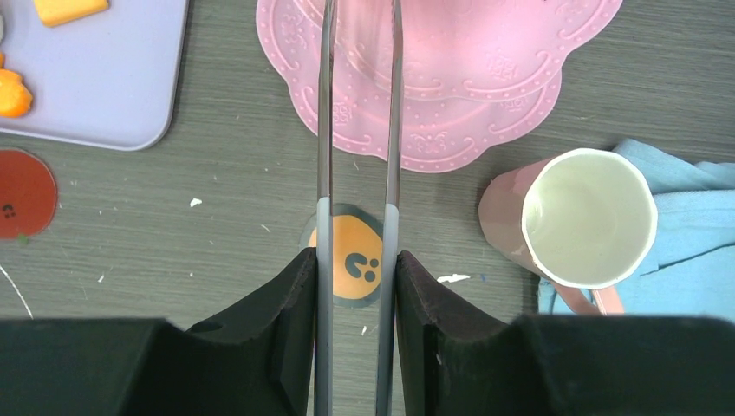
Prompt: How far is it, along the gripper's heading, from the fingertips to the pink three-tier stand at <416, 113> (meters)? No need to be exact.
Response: 0.19 m

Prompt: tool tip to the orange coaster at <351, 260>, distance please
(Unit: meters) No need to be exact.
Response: 0.18 m

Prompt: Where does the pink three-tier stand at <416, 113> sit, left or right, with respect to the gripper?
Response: right

